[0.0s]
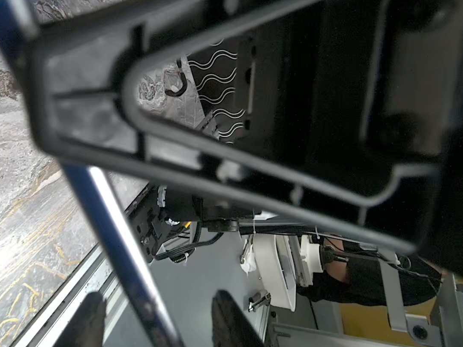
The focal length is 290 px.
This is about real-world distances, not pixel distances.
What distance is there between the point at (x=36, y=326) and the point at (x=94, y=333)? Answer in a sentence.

That's roughly 23.4 cm.

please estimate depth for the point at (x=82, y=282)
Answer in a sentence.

That's 29.8 cm.

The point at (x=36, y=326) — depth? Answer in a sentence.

That's 24.4 cm.

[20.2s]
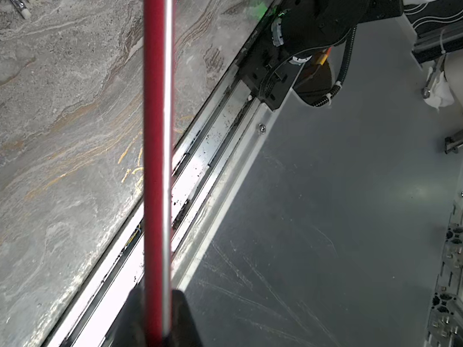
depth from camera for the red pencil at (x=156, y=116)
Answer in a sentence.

I'd say 6.5 cm.

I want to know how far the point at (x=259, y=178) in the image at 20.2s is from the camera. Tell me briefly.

Roughly 36.4 cm.

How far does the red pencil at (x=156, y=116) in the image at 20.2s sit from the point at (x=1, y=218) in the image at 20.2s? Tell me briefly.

Straight line: 21.3 cm.

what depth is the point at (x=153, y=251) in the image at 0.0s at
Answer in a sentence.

The point at (x=153, y=251) in the image at 0.0s sits about 40.7 cm away.

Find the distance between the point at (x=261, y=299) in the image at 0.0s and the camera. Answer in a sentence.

The depth is 81.6 cm.

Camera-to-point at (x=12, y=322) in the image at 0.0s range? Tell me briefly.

Depth: 22.3 cm.

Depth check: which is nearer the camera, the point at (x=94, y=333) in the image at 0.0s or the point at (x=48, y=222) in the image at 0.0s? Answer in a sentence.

Pretty sure it's the point at (x=94, y=333) in the image at 0.0s.

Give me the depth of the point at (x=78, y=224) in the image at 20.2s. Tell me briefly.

Approximately 23.2 cm.

